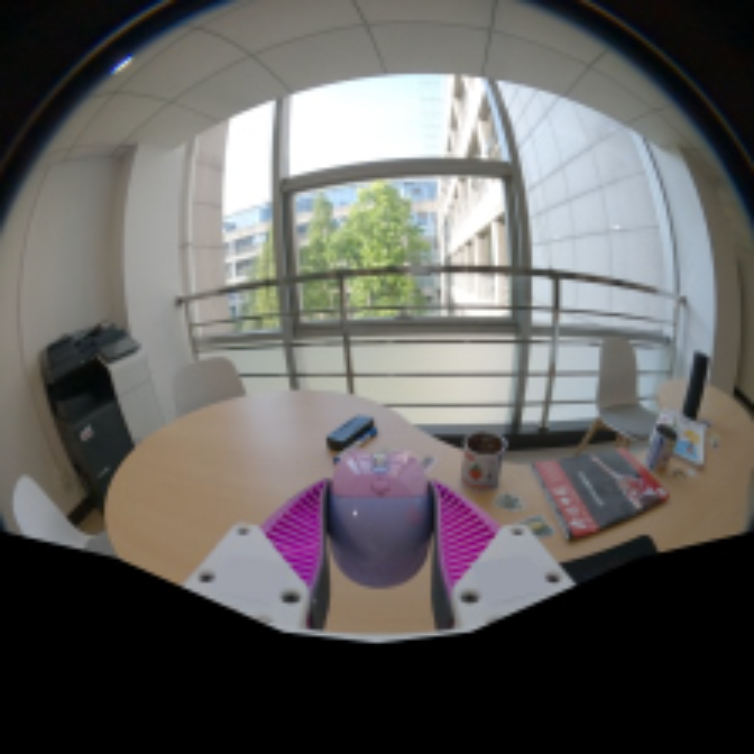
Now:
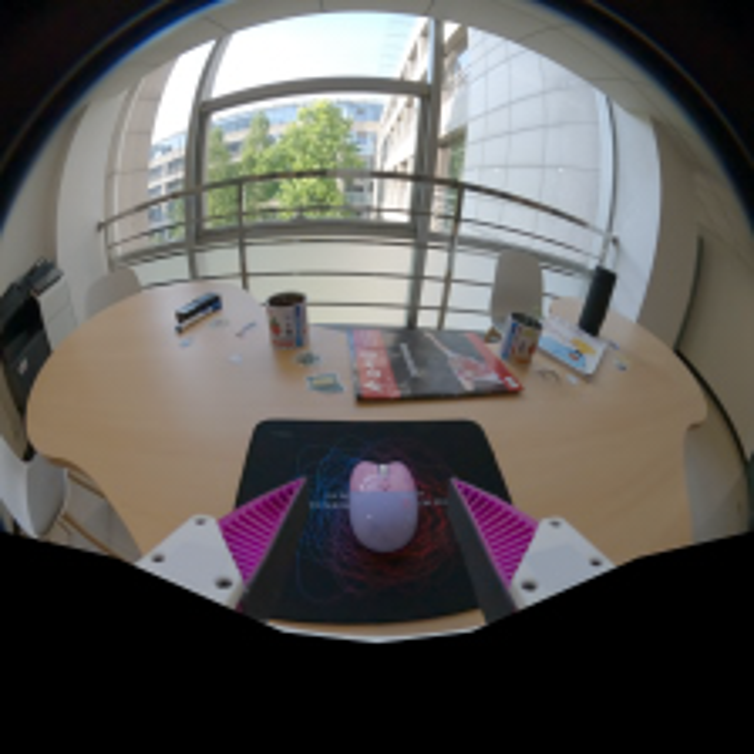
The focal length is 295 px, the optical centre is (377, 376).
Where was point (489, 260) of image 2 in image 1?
[589, 348]
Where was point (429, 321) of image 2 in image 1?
[533, 417]
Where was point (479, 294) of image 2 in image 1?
[581, 384]
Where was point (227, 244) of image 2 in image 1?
[329, 340]
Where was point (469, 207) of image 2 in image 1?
[566, 295]
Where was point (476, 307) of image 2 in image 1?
[578, 398]
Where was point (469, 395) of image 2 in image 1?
[640, 512]
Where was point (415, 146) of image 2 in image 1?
[508, 235]
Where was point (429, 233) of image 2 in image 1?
[531, 328]
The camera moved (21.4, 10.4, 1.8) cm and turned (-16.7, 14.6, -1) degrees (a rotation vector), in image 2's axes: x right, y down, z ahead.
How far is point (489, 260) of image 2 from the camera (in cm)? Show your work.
In image 1: (589, 348)
Lens distortion: too large to triangulate
Depth by eye ≈ 173.1 cm
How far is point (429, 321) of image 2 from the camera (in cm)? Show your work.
In image 1: (533, 417)
Lens distortion: too large to triangulate
Depth by eye ≈ 196.8 cm
